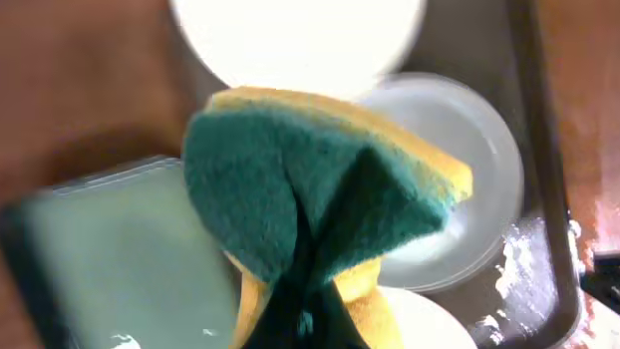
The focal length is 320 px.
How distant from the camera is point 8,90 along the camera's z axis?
281 mm

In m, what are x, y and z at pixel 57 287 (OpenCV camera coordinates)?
(-0.241, 0.108, 0.305)

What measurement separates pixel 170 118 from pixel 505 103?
290mm

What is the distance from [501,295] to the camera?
30.3 cm

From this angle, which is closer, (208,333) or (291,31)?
(291,31)

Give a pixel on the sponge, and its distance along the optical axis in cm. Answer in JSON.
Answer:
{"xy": [308, 193], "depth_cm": 9.1}

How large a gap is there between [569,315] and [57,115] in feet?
1.643

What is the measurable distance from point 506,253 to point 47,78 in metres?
0.440

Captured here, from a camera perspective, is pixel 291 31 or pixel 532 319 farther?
pixel 532 319

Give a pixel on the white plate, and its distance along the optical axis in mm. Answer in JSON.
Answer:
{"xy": [299, 34], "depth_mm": 270}

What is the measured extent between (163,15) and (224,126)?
0.232 metres

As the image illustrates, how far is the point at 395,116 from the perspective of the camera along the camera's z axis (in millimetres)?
278

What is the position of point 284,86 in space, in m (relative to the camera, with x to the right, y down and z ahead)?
(-0.022, -0.075, 0.275)

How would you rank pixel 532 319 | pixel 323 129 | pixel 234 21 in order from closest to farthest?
pixel 323 129, pixel 234 21, pixel 532 319

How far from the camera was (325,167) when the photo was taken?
90 millimetres

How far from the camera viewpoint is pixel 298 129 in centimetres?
9.0

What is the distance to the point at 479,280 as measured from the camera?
301 mm

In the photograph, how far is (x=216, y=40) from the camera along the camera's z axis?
27.2cm

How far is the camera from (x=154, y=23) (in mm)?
270
